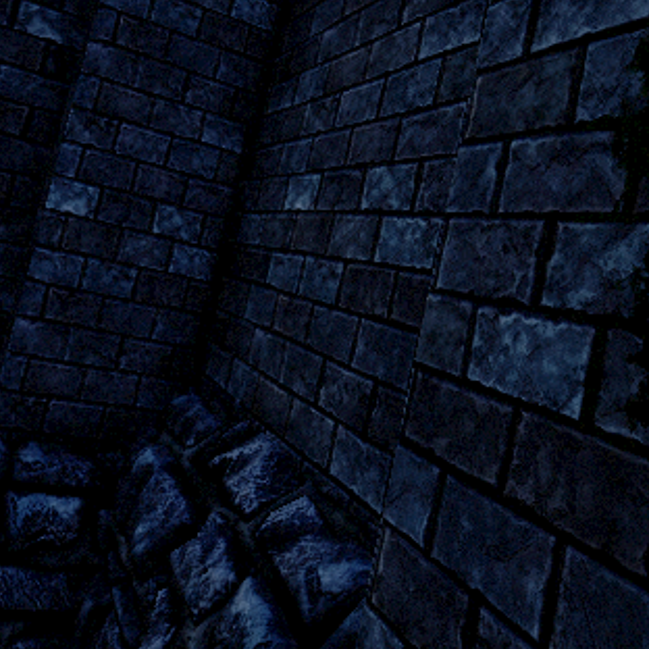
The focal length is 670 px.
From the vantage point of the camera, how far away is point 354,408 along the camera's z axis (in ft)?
8.00

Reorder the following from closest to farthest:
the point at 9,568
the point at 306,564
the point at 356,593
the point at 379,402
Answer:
the point at 356,593 → the point at 306,564 → the point at 379,402 → the point at 9,568

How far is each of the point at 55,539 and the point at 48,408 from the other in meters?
0.64

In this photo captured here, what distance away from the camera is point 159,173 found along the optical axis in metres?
3.49

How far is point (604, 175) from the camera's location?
127 cm

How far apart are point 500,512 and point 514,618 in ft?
0.56

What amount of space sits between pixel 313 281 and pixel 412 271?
2.34 feet

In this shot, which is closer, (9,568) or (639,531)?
(639,531)

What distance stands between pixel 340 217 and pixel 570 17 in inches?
57.9

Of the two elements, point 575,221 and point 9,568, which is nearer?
point 575,221

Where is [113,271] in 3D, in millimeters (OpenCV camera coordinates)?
(-1130, -290, 3467)

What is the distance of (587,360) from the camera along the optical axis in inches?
49.3

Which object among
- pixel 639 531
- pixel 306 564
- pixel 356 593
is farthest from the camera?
pixel 306 564

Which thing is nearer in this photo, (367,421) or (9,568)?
(367,421)

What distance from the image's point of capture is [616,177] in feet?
4.07

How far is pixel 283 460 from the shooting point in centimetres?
280

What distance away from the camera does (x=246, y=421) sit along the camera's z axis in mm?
3232

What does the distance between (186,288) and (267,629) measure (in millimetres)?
2073

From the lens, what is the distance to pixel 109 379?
11.7ft

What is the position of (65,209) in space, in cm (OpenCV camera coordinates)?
(-135, -60, 330)

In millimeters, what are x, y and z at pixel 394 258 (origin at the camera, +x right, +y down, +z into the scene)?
(239, -242, 2366)

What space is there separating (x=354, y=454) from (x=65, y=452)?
178 centimetres

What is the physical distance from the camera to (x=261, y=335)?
327cm
